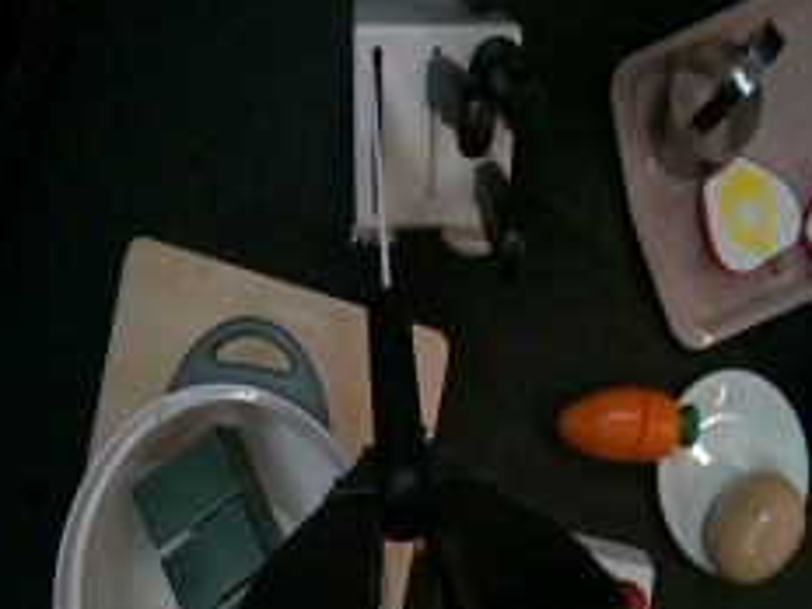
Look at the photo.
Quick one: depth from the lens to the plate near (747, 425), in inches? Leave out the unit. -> 13.4
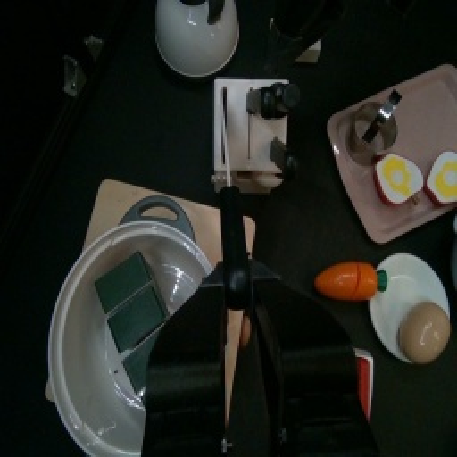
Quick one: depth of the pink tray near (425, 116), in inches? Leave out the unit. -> 15.0
